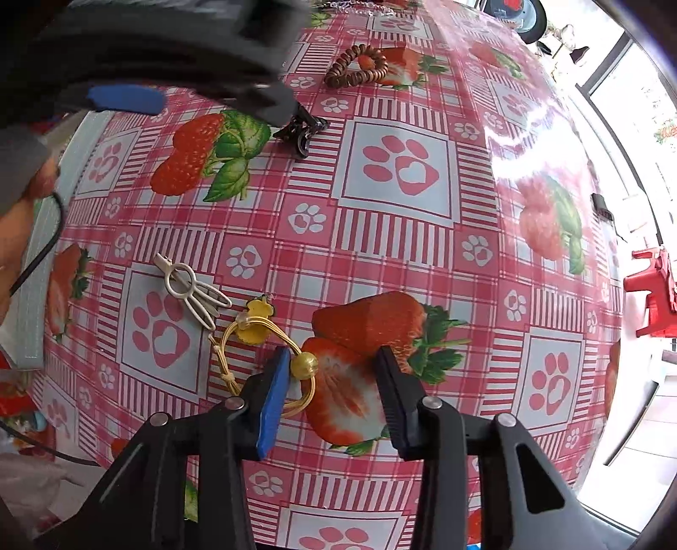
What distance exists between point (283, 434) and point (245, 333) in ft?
0.19

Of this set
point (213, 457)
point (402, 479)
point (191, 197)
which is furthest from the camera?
point (191, 197)

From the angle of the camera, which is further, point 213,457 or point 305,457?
point 305,457

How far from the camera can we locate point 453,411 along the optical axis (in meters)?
0.07

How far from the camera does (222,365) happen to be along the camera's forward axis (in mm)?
122

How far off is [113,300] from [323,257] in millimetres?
147

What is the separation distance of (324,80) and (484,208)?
5.81 inches

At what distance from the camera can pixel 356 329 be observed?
0.416ft

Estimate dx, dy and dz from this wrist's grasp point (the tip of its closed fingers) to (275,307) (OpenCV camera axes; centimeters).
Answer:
(-3.0, -2.7, 0.1)

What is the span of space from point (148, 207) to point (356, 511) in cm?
23.4

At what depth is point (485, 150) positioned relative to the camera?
0.472 feet

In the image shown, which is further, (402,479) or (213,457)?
(402,479)

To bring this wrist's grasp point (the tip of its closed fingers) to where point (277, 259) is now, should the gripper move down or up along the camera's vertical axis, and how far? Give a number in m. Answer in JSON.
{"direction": "up", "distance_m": 0.052}

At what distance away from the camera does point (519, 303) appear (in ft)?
0.42

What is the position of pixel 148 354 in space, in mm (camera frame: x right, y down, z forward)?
(-112, 40, 127)

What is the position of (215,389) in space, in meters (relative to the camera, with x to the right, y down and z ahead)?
(-0.063, 0.054, 0.124)

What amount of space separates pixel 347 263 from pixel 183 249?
0.316ft

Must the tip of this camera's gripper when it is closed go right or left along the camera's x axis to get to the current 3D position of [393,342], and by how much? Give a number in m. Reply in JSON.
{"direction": "right", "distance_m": 0.030}

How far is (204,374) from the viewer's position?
0.12 meters

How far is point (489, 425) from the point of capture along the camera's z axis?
6.5cm

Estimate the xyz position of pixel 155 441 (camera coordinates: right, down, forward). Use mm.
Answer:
(-51, 44, 53)

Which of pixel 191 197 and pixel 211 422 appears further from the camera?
pixel 191 197

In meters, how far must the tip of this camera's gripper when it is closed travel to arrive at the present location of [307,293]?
0.04

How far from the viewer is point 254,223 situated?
13.7 centimetres

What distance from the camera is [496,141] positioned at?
0.15m

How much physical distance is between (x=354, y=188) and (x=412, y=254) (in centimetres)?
4.9

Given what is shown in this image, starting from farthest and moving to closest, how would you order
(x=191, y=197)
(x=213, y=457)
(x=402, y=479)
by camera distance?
1. (x=191, y=197)
2. (x=402, y=479)
3. (x=213, y=457)
